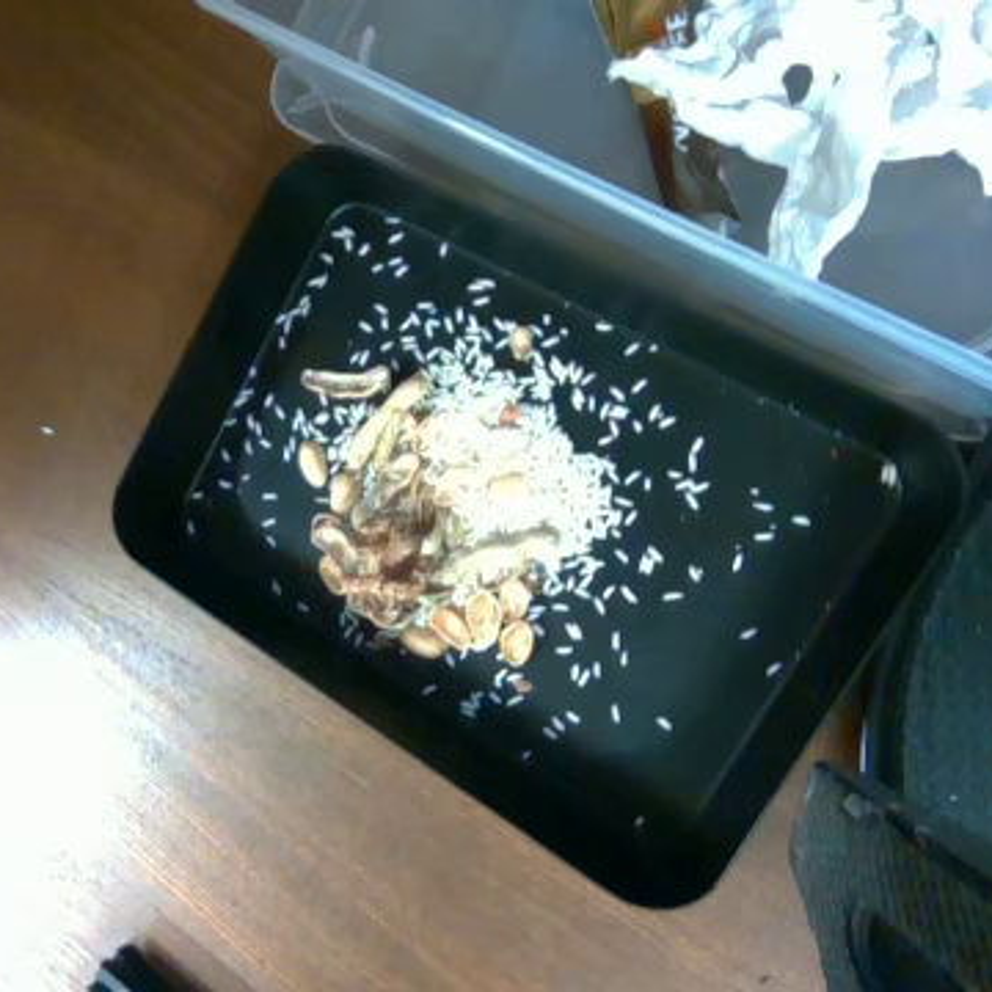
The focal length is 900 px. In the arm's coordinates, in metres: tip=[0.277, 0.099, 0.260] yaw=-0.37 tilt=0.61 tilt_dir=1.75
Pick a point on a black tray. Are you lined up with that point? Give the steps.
Black tray: pixel (637, 794)
Where the gripper would land, going straight down: (598, 624)
Offset right in the image: about 0.015 m
Offset up in the image: about -0.065 m
Image right, in the arm's axes = (cos(yaw), sin(yaw)) = (cos(-0.37), sin(-0.37)) = (0.932, -0.362)
Image up, in the arm's axes = (-sin(yaw), cos(yaw)) = (0.362, 0.932)
Move = offset right * image right + offset up * image up = 0.015 * (0.932, -0.362) + (-0.065) * (0.362, 0.932) = (-0.010, -0.066) m
Target = tip + move = (0.277, 0.099) + (-0.010, -0.066) = (0.267, 0.033) m
Distance to move = sqrt((-0.010)^2 + (-0.066)^2) = 0.067 m
Lined up (within 0.02 m)? 0.067 >= 0.02, so no
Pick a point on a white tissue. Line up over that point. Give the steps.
White tissue: pixel (932, 70)
Where the gripper would land, going straight down: (598, 624)
Offset right in the image: about 0.107 m
Offset up in the image: about 0.181 m
Image right, in the arm's axes = (cos(yaw), sin(yaw)) = (cos(-0.37), sin(-0.37)) = (0.932, -0.362)
Image up, in the arm's axes = (-sin(yaw), cos(yaw)) = (0.362, 0.932)
Move = offset right * image right + offset up * image up = 0.107 * (0.932, -0.362) + 0.181 * (0.362, 0.932) = (0.165, 0.130) m
Target = tip + move = (0.277, 0.099) + (0.165, 0.130) = (0.442, 0.229) m
Distance to move = sqrt(0.165^2 + 0.130^2) = 0.210 m
Already lined up (within 0.02 m)? 0.210 >= 0.02, so no
